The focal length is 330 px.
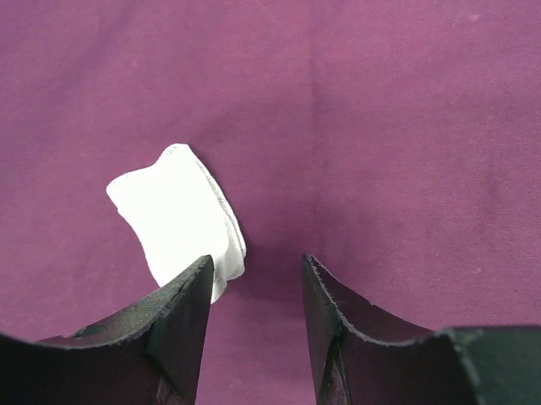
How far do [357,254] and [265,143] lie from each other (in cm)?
6.6

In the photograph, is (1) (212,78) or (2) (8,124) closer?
(1) (212,78)

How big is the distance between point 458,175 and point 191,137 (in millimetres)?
121

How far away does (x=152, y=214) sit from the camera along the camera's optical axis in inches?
6.61

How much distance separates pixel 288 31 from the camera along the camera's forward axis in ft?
0.472

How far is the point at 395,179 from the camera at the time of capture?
141mm

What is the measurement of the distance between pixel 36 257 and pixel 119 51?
12.9cm

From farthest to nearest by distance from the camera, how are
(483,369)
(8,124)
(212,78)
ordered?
1. (8,124)
2. (212,78)
3. (483,369)

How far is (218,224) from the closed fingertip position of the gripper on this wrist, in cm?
2.7

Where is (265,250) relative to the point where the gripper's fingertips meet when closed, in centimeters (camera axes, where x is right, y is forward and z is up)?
(0.3, 1.1, 0.3)

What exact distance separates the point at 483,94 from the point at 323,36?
69 millimetres

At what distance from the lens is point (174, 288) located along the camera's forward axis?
4.07 inches

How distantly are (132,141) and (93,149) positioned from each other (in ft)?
0.080

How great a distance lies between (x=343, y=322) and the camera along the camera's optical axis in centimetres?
7.6

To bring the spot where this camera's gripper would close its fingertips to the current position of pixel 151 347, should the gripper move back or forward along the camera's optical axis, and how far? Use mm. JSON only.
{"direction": "back", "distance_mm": 79}

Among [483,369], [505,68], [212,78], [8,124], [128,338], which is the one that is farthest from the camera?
[8,124]

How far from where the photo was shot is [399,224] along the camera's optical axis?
0.469 ft

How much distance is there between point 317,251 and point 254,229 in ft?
0.104

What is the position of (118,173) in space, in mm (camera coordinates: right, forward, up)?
(-83, 172, 17)

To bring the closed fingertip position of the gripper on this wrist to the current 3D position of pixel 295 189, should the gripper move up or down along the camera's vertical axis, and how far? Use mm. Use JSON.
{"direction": "up", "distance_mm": 32}

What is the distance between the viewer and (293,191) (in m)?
0.153

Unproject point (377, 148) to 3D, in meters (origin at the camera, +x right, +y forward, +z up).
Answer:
(0.044, 0.142, 0.024)

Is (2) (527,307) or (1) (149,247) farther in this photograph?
(1) (149,247)

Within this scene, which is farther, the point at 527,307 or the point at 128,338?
the point at 527,307

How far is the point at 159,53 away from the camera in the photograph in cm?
15.9

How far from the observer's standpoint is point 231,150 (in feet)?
0.515

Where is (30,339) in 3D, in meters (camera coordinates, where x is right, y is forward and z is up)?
(-0.154, 0.204, -0.084)
